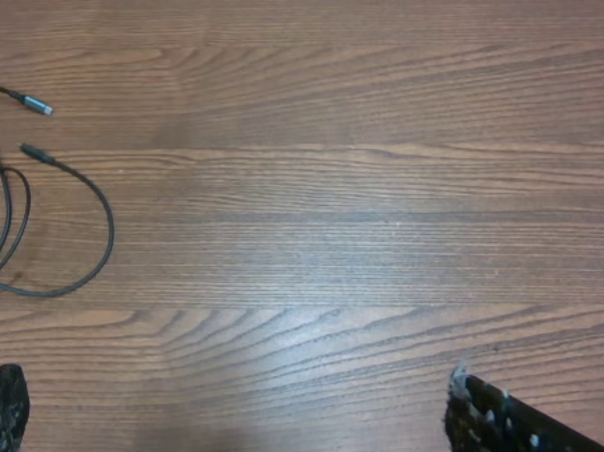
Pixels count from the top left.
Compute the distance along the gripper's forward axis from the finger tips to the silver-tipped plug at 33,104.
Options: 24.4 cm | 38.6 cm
38.6 cm
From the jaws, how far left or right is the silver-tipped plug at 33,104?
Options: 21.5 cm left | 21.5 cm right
21.5 cm left
